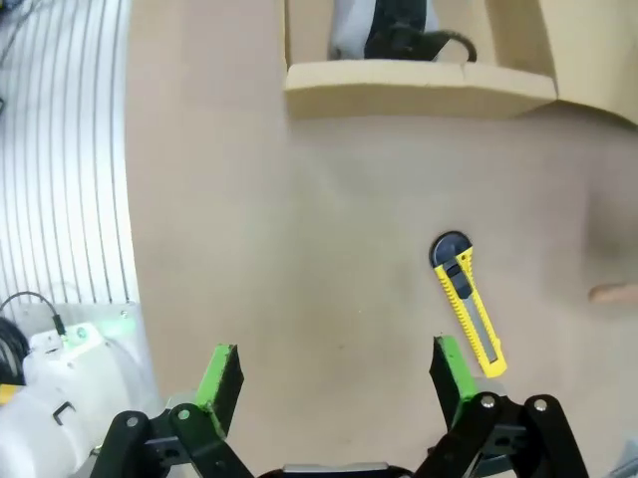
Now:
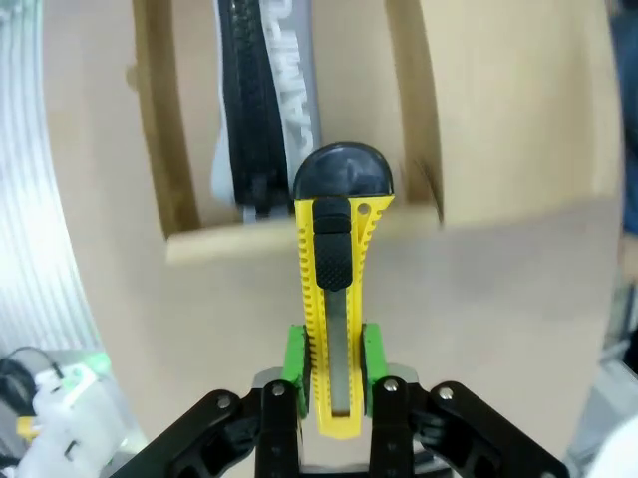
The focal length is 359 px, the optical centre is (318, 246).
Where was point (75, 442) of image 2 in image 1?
[68, 404]
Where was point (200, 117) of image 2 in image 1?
[307, 13]
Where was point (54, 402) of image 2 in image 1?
[48, 360]
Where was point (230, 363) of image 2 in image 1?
[301, 285]
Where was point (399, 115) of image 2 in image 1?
[489, 38]
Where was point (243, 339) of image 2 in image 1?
[323, 251]
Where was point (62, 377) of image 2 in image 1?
[63, 333]
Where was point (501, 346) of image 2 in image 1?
[583, 286]
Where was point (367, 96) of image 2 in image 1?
[462, 18]
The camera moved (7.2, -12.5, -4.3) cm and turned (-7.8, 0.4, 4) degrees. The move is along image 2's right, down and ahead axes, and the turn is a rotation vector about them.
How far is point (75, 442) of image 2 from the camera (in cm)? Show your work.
In image 1: (68, 404)
Lens distortion: too large to triangulate
Depth: about 37.3 cm
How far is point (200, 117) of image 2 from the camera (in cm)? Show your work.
In image 1: (307, 13)
Lens distortion: too large to triangulate
Depth: about 27.7 cm
